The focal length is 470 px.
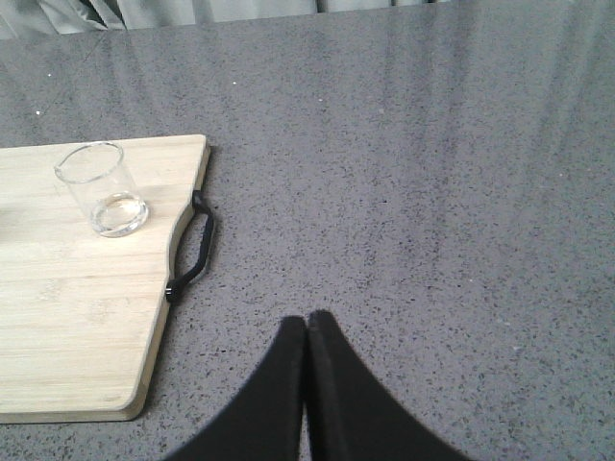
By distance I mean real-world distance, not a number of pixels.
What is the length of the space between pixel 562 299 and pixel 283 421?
305 mm

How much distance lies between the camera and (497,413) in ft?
0.889

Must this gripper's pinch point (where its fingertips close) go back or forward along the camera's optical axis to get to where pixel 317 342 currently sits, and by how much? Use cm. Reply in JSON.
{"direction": "back", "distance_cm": 2.1}

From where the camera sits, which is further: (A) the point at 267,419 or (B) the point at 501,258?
(B) the point at 501,258

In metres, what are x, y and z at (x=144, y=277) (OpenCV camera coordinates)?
(-0.121, 0.041, 0.344)

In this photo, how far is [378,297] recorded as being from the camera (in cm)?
33.5

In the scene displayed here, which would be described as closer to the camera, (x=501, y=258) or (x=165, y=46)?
(x=501, y=258)

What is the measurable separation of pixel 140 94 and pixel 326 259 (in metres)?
0.358

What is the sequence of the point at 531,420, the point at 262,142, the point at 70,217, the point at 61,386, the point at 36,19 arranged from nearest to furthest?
1. the point at 531,420
2. the point at 61,386
3. the point at 70,217
4. the point at 262,142
5. the point at 36,19

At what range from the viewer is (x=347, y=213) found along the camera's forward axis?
0.398 meters

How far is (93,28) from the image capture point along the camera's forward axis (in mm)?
729

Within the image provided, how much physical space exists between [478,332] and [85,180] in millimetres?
307

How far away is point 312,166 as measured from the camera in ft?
1.471

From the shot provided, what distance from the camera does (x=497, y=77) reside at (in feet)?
1.746

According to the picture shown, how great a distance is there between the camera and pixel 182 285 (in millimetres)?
346

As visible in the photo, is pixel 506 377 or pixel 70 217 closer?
pixel 506 377

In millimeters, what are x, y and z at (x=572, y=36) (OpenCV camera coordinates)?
(321, -227, 584)

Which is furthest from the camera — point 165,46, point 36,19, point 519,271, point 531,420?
point 36,19

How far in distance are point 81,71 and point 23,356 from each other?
45.7cm

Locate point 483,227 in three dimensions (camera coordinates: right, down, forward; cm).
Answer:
(13.6, 0.5, 37.2)

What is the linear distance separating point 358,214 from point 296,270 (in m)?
0.077

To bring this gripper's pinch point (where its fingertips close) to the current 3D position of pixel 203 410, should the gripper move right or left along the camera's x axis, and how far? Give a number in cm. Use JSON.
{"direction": "left", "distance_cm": 6.6}

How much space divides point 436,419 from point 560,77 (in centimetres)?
41.7

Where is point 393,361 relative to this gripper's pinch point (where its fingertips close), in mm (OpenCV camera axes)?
(51, 58, 181)

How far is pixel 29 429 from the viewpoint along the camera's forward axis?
288 mm

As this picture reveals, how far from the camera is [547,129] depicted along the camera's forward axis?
455 millimetres

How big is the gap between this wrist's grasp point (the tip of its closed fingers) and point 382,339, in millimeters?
204
